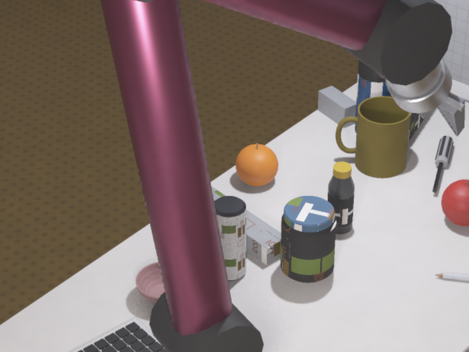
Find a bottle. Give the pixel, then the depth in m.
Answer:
(342,196), 2.118 m

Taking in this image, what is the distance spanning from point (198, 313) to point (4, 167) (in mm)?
1804

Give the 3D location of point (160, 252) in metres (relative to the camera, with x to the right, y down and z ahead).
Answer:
(-0.093, 0.095, 1.631)

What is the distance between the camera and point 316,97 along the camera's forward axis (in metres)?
3.657

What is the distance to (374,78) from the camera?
2315mm

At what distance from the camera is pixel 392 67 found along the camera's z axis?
155.4 centimetres

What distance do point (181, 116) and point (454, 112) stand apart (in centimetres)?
40.5

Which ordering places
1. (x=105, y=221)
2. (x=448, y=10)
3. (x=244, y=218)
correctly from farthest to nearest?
1. (x=105, y=221)
2. (x=448, y=10)
3. (x=244, y=218)

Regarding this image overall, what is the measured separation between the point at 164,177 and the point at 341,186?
2.076 ft

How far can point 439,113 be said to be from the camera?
96.96 inches

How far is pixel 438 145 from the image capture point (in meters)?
2.347

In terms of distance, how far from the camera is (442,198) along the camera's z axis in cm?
216.5

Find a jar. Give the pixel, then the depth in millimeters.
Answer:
[308,239], 2005 millimeters

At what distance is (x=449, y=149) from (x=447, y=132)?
8.7cm

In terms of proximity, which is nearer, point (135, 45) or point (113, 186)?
point (135, 45)

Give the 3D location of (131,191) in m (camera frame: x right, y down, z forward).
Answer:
(-0.259, 0.040, 3.295)

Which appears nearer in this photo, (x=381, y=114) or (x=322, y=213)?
(x=322, y=213)

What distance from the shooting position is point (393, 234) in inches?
85.15

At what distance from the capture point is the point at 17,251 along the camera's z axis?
310.3 centimetres
